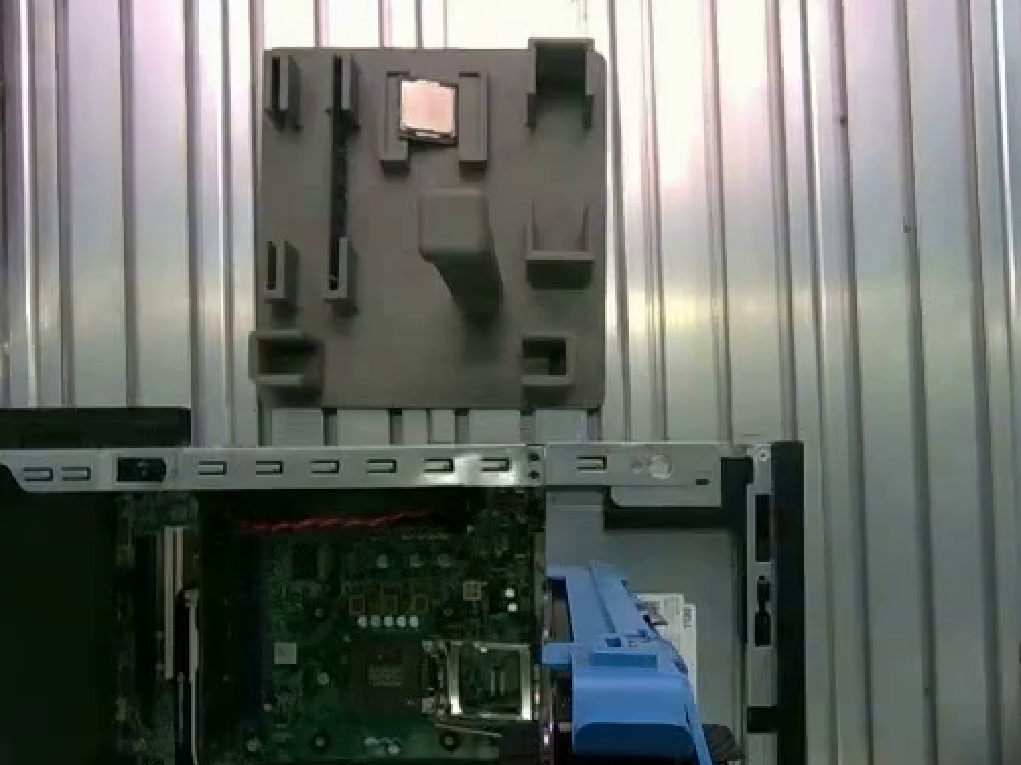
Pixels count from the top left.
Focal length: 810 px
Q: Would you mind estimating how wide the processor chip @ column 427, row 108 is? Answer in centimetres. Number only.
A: 3.2
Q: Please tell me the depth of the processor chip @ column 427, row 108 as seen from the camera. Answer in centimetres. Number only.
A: 47.5
